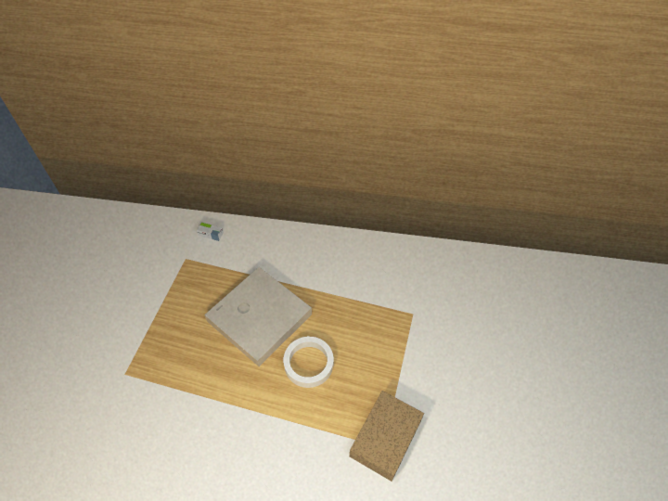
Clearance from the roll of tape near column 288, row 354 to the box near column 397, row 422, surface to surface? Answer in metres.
0.11
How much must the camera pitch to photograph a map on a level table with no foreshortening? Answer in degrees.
35
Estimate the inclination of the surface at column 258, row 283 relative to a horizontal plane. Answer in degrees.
0
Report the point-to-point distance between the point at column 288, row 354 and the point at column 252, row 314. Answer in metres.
0.12
